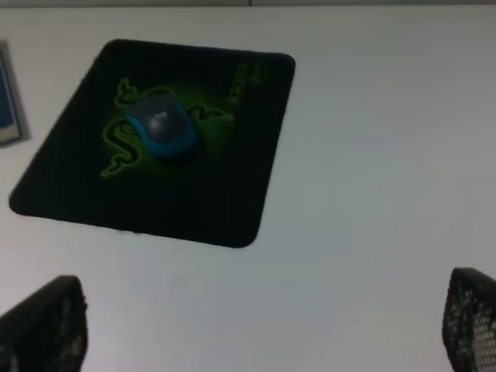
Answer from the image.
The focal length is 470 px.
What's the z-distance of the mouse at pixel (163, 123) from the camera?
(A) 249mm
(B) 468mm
(B)
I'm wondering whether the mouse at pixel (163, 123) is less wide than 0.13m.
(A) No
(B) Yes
(B)
